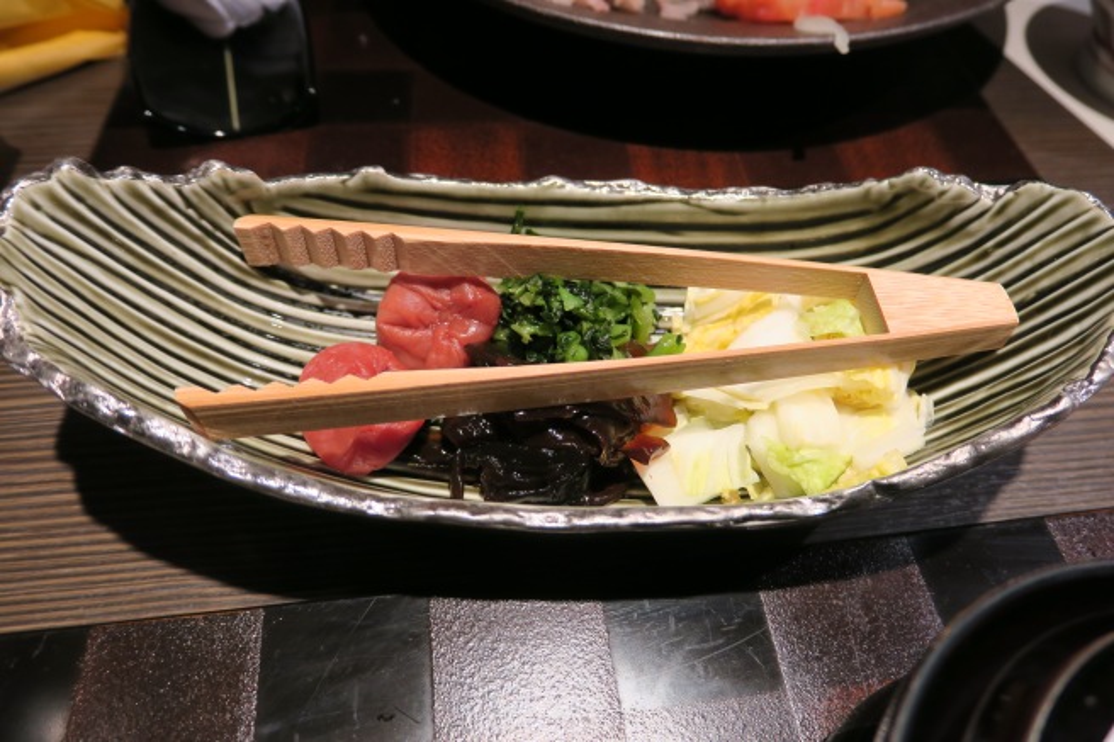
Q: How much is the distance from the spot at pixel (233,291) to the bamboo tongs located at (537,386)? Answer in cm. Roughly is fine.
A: 8
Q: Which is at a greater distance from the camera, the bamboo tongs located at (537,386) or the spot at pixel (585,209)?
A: spot at pixel (585,209)
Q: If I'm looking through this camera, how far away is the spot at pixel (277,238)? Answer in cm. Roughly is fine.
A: 21
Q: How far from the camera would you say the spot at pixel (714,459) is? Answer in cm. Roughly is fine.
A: 20
